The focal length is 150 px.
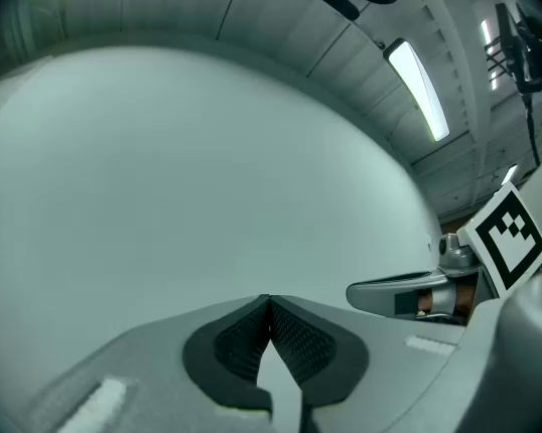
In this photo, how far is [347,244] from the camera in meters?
0.450

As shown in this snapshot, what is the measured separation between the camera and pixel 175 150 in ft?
0.997

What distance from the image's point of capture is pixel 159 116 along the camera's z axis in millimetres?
311

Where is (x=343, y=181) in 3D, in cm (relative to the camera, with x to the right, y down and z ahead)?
(28.1, -13.7, 55.8)

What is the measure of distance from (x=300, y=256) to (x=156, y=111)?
55.1 cm

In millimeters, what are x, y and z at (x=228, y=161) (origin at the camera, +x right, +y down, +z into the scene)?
(-105, -136, 356)

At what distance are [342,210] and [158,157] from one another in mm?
545

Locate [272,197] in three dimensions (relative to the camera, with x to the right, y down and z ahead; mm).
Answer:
(4, -47, 377)

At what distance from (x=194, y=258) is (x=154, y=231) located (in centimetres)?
9.1

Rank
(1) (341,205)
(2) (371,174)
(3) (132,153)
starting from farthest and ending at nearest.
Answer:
(2) (371,174)
(1) (341,205)
(3) (132,153)

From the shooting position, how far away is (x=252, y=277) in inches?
11.29

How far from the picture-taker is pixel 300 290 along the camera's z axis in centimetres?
32.2

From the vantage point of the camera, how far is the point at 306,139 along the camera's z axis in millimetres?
545

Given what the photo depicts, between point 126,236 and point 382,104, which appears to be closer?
point 126,236

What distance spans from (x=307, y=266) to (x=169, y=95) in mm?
646

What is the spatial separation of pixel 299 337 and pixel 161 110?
0.547 metres

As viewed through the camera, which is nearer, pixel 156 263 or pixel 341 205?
pixel 156 263

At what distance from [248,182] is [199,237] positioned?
0.171 metres

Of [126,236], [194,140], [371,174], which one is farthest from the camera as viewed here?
[371,174]

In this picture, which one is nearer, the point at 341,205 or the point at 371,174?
the point at 341,205

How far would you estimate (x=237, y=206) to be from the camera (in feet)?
1.069

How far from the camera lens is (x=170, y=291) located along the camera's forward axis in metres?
0.215

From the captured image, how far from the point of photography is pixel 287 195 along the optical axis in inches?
15.82
